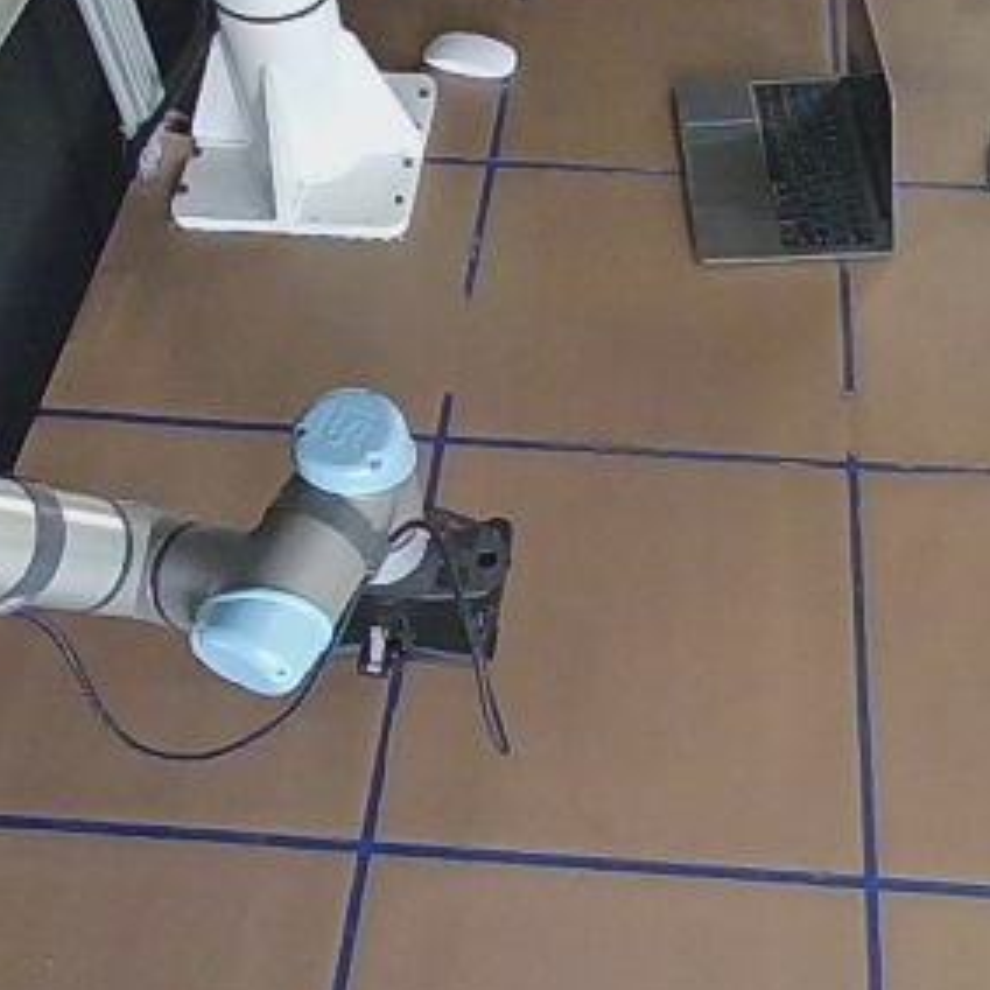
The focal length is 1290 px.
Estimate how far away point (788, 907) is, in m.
0.995
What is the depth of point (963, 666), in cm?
111.7
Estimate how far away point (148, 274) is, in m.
1.381
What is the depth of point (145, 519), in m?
0.846
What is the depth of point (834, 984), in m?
0.961
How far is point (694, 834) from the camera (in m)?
1.030
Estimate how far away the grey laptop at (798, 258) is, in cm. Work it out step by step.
Edge pixels: (704, 264), (893, 253)
Actual size ≈ 20.5 cm
Size in pixels = √((893 − 704)² + (264 − 253)²) = 189 px
Depth = focal length × actual size ÷ size in pixels = 1290 × 20.5 ÷ 189 = 139.9 cm
